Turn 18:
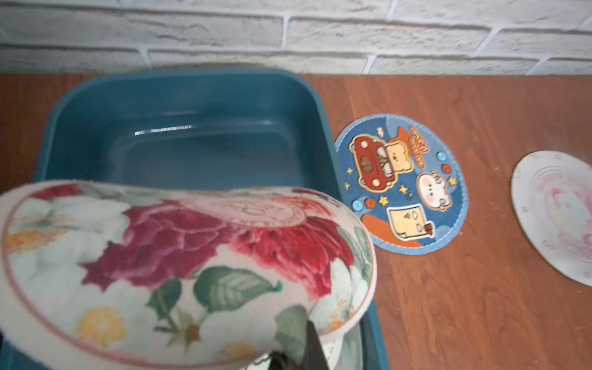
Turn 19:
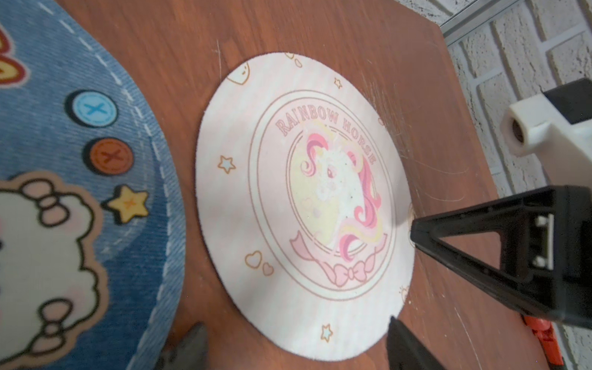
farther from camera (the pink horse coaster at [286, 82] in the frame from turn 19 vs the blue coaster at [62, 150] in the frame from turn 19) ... pink horse coaster
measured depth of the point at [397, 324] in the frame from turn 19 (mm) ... 88
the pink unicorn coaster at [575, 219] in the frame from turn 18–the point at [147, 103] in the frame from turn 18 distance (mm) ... 556
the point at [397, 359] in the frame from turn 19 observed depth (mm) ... 83
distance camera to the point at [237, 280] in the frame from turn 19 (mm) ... 114
